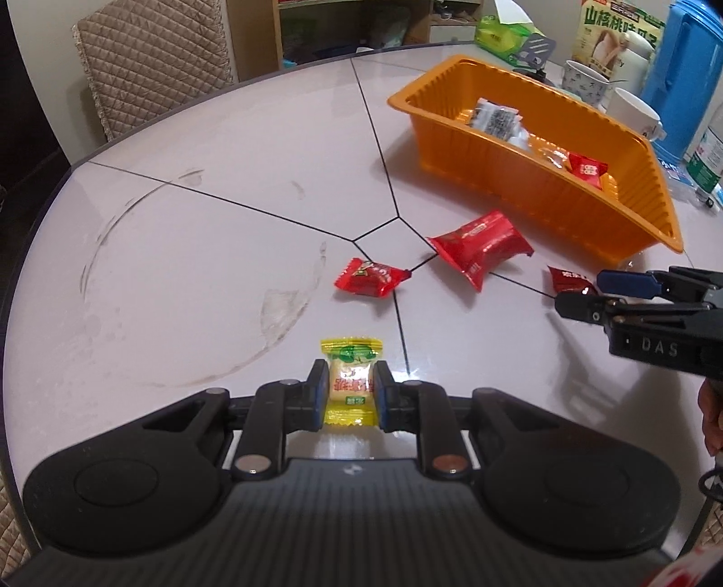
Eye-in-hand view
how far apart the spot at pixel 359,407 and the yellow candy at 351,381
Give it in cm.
roughly 1.3 centimeters
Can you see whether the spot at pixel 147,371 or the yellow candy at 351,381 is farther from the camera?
the spot at pixel 147,371
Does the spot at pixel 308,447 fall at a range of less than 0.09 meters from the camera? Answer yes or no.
no
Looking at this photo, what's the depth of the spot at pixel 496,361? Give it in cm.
roughly 19.4 centimeters
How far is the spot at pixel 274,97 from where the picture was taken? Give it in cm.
roughly 38.4 centimeters
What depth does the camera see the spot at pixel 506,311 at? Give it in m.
roughly 0.214 meters
